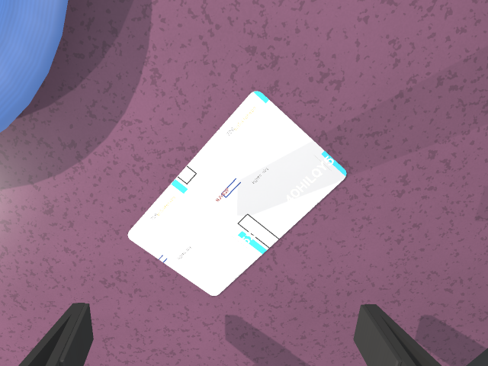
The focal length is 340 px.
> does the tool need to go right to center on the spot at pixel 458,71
yes
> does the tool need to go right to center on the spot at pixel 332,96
yes
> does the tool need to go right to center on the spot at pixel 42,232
no
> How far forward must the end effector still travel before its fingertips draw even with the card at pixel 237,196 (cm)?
~4.2 centimetres
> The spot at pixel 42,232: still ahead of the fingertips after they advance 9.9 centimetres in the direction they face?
no
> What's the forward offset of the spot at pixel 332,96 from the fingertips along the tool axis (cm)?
~4.1 centimetres
